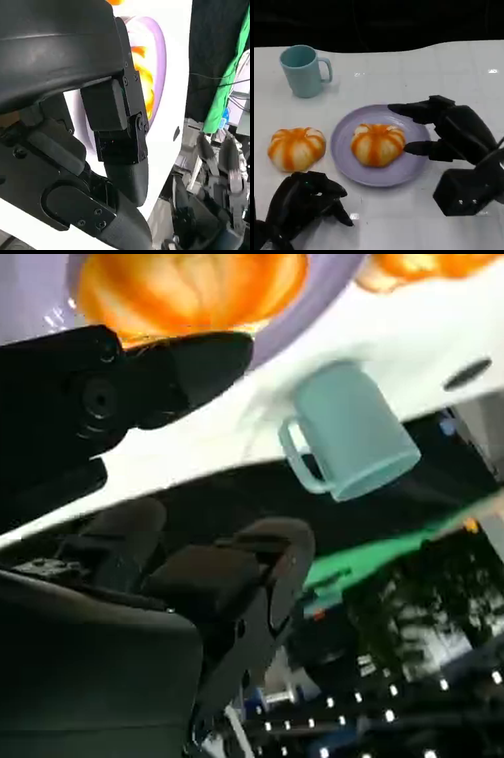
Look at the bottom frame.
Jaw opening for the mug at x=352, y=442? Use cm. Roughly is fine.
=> 9 cm
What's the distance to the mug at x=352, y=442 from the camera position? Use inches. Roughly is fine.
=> 16 in
